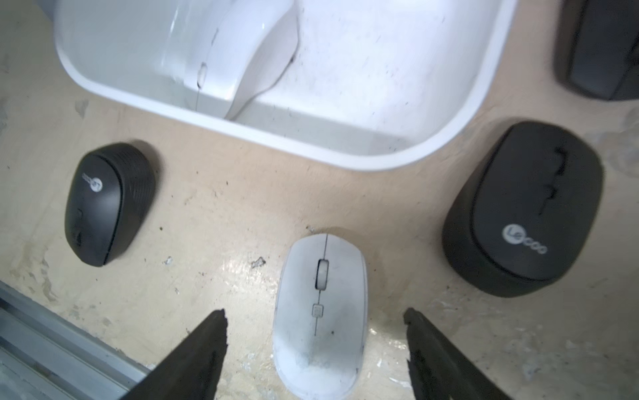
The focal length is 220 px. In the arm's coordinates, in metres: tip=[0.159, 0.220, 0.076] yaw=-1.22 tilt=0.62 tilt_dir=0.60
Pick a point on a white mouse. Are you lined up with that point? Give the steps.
White mouse: at (322, 295)
Where the gripper would land, going straight down: (329, 297)
Error right in the image ≈ -0.004 m
Error up in the image ≈ 0.000 m
Image right, in the arm's axes = (cos(yaw), sin(yaw)) = (cos(-1.22), sin(-1.22)) = (0.344, -0.939)
Image up, in the arm's axes = (-sin(yaw), cos(yaw)) = (0.939, 0.344)
Move = error right × image right + error up × image up = -0.004 × (0.344, -0.939) + 0.000 × (0.939, 0.344) = (-0.001, 0.004) m
New position = tip + move = (0.159, 0.220) + (-0.001, 0.004) = (0.158, 0.224) m
Distance to move = √((-0.001)² + 0.004²) = 0.004 m
Lined up (within 0.02 m)? 0.004 < 0.02, so yes
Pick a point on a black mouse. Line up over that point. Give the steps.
Black mouse: at (520, 217)
Where the gripper would land, going straight down: (329, 297)
Error right in the image ≈ 0.103 m
Error up in the image ≈ 0.044 m
Image right, in the arm's axes = (cos(yaw), sin(yaw)) = (cos(-1.22), sin(-1.22)) = (0.344, -0.939)
Image up, in the arm's axes = (-sin(yaw), cos(yaw)) = (0.939, 0.344)
Move = error right × image right + error up × image up = 0.103 × (0.344, -0.939) + 0.044 × (0.939, 0.344) = (0.077, -0.082) m
New position = tip + move = (0.159, 0.220) + (0.077, -0.082) = (0.236, 0.138) m
Distance to move = √(0.077² + (-0.082)²) = 0.112 m
Lined up before moving (within 0.02 m)? 0.112 ≥ 0.02, so no
